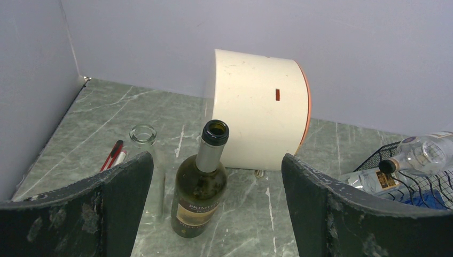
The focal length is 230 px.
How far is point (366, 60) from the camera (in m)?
0.612
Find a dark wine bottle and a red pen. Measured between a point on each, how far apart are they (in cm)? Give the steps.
Dark wine bottle: at (200, 184), depth ≈ 30.1 cm
Red pen: at (117, 148), depth ≈ 51.8 cm
Offset across the image ≈ 21.4 cm
Depth offset = 51.8 - 30.1 = 21.7 cm
Total distance = sqrt(offset across the image^2 + depth offset^2) = sqrt(21.4^2 + 21.7^2) = 30.5 cm
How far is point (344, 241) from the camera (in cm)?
7.1
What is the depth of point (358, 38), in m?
0.569
